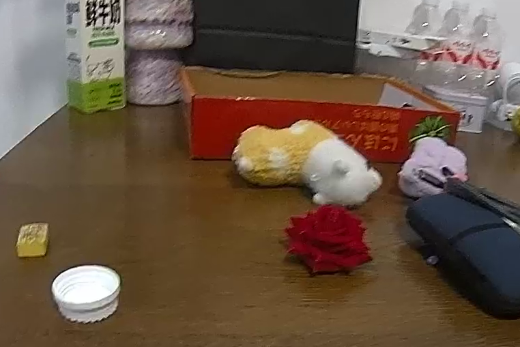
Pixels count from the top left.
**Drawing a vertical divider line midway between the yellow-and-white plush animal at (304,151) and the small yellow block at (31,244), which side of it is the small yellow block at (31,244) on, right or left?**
Left.

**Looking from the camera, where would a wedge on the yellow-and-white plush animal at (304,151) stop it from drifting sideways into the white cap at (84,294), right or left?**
Left.

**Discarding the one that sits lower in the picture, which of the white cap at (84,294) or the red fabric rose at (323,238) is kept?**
The red fabric rose.

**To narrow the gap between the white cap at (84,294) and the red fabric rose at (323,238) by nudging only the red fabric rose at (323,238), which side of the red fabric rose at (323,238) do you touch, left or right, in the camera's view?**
Right.

